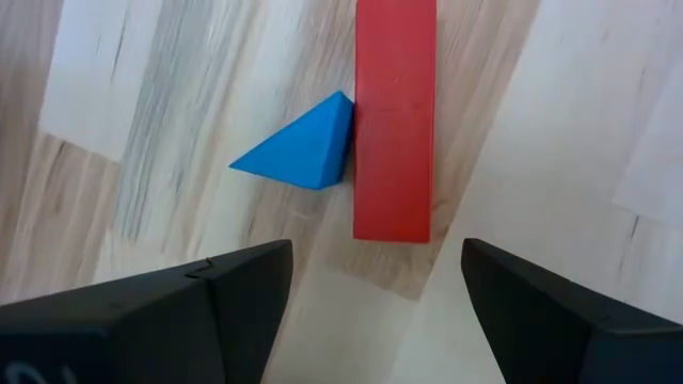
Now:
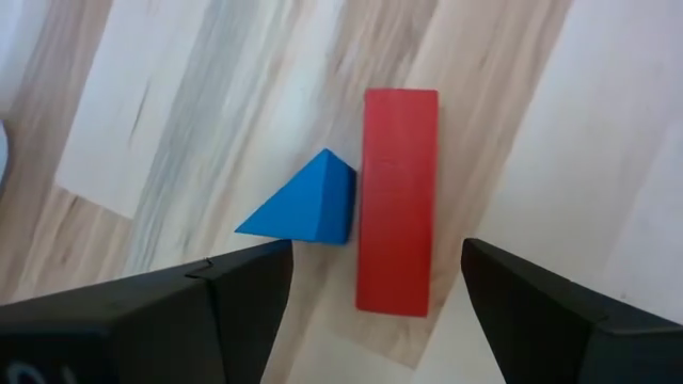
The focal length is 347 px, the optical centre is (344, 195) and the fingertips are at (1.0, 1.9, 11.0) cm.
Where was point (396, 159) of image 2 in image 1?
[392, 74]
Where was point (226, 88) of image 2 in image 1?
[208, 16]
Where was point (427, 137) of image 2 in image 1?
[424, 47]
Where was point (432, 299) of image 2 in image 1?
[434, 229]
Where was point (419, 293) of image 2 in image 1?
[421, 225]
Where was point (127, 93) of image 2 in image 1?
[105, 24]
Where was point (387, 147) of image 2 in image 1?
[382, 61]
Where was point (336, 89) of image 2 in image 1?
[325, 8]
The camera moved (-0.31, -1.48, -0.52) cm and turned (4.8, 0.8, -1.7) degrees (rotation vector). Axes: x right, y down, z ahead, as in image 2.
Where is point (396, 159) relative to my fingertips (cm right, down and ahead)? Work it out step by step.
Match in image 1: (392, 74)
Lens distortion: small
Corrected for the turn = (392, 74) rotated by (-4.8, -0.8, 1.7) degrees = (389, 107)
Disparity in y = 107 - 159 = -52 px
Pixels from centre = 107 - 195 = -88 px
Depth = (focal length * move down - pixels from centre * move ahead) / disparity = (347 * (-1.48) - (-88) * (-0.52)) / (-52) = (-513.56 - 45.76) / (-52) = -559.32 / (-52) = 10.8 cm
Right of the camera = (x - centre x) * depth / focal length = (396 - 344) * 10.8 / 347 = 1.6 cm
Down from the camera = (y - centre y) * depth / focal length = (159 - 195) * 10.8 / 347 = -1.1 cm
Offset = (right, down, depth) - fingertips = (1.6, -1.1, 10.8) - (1.0, 1.9, 11.0) = (0.6, -3.0, -0.2) cm
Is that point where the fingertips would close? no
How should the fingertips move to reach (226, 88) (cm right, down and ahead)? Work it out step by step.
Match in image 1: (208, 16)
Lens distortion: small
Corrected for the turn = (208, 16) rotated by (-4.8, -0.8, 1.7) degrees = (213, 47)
Disparity in y = 47 - 88 = -41 px
Pixels from centre = 47 - 195 = -148 px
Depth = (focal length * move down - pixels from centre * move ahead) / disparity = (347 * (-1.48) - (-148) * (-0.52)) / (-41) = (-513.56 - 76.96) / (-41) = -590.52 / (-41) = 14.4 cm
Right of the camera = (x - centre x) * depth / focal length = (226 - 344) * 14.4 / 347 = -4.9 cm
Down from the camera = (y - centre y) * depth / focal length = (88 - 195) * 14.4 / 347 = -4.4 cm
Offset = (right, down, depth) - fingertips = (-4.9, -4.4, 14.4) - (1.0, 1.9, 11.0) = (-5.9, -6.3, 3.4) cm
Is that point where the fingertips would close? no
